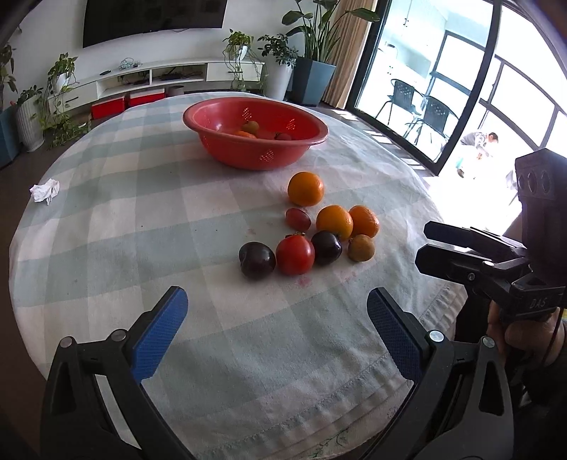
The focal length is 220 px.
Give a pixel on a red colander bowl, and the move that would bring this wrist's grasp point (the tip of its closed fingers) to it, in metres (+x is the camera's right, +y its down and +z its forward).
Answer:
(320, 128), offset (0.061, -0.172, 0.151)

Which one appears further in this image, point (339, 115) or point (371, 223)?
point (339, 115)

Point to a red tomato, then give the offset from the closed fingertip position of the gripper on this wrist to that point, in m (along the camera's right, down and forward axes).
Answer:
(294,254), offset (0.014, -0.013, 0.040)

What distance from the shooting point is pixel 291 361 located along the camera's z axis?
0.133 meters

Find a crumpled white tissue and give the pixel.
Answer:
(45,190)

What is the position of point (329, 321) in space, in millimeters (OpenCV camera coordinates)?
(42, 76, 160)

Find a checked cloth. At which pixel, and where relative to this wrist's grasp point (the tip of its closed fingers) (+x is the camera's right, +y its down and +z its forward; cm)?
(142, 219), offset (-13.4, -4.1, 5.9)

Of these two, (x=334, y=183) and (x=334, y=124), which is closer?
(x=334, y=183)

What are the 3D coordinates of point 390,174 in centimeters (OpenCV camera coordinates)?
(20.6, -9.5, 35.2)

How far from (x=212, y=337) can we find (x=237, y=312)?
0.028 metres

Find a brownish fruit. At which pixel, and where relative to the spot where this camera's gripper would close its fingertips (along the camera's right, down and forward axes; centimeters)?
(361,248), offset (8.0, -1.4, 6.5)

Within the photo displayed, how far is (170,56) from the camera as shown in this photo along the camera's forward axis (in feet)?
4.676

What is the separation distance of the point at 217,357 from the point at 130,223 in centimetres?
15.1

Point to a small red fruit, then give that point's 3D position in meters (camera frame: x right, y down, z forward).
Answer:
[297, 218], at (0.020, -0.008, 0.216)

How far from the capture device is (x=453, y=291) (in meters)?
0.190

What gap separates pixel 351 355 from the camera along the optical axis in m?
0.138

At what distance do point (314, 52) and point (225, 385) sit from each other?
248.2 centimetres

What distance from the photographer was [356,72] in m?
2.022

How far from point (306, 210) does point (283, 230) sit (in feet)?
0.141

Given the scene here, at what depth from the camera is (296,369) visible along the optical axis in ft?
0.422

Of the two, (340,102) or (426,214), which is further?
(340,102)

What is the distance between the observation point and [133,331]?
0.064 meters

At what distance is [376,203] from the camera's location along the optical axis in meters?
0.283
